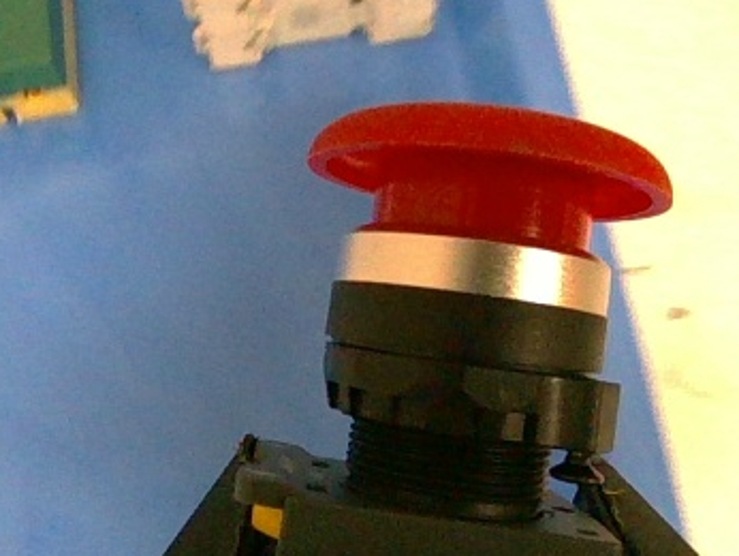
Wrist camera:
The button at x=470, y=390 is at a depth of 78 mm.
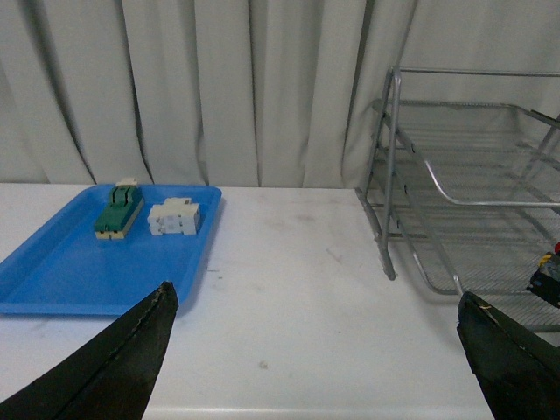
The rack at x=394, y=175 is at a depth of 512 mm.
